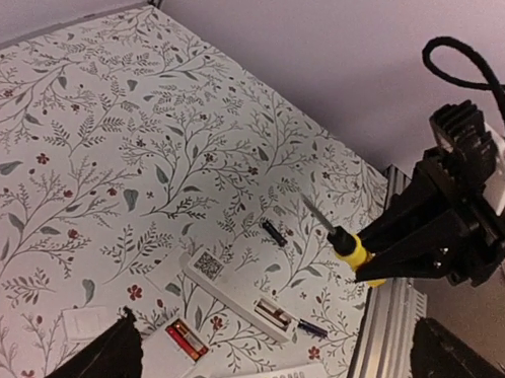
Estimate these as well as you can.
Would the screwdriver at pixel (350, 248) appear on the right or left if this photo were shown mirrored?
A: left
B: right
A
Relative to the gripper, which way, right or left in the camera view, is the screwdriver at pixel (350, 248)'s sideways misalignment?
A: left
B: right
B
